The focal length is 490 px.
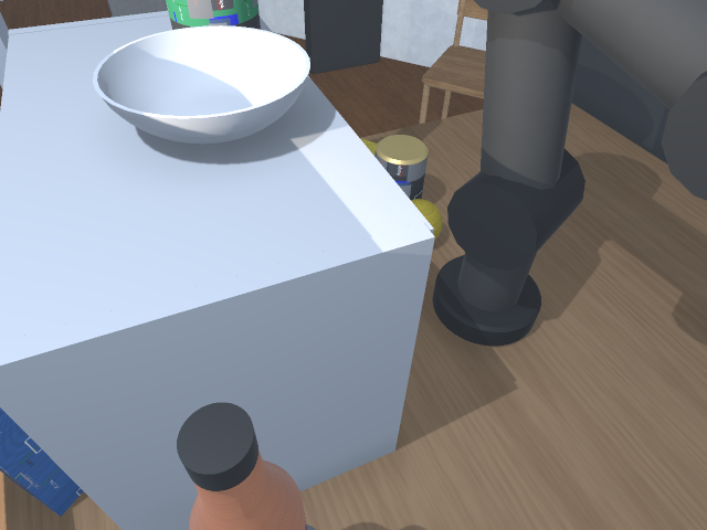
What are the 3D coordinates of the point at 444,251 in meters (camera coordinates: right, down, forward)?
(0.130, -0.020, 0.703)

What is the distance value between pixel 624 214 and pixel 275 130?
62.4cm

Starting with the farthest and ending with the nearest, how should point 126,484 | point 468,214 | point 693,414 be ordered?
point 693,414 → point 468,214 → point 126,484

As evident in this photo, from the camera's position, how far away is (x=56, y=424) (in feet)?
0.871

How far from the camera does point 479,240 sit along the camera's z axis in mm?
503

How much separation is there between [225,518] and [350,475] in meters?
0.282

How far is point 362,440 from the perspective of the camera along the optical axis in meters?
0.447

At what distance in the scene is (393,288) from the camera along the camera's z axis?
0.308 metres

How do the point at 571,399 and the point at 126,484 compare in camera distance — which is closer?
the point at 126,484

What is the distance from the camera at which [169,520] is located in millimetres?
397

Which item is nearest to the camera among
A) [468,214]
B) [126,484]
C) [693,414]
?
[126,484]

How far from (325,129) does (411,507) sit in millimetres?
348

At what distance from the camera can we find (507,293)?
560 millimetres

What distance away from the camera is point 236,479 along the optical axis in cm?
19.7

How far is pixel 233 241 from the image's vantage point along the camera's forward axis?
285mm

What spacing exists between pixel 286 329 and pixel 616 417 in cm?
41.8

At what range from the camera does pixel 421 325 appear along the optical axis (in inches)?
24.02

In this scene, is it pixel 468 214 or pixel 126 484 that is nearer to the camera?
pixel 126 484

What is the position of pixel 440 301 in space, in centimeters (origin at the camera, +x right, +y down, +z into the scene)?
(10.5, 4.5, 59.7)

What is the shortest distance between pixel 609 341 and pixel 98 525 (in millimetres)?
577

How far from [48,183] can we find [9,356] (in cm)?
13.7

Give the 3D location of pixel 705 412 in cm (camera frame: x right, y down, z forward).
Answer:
(38.1, 16.0, 53.5)

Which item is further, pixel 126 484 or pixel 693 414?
pixel 693 414
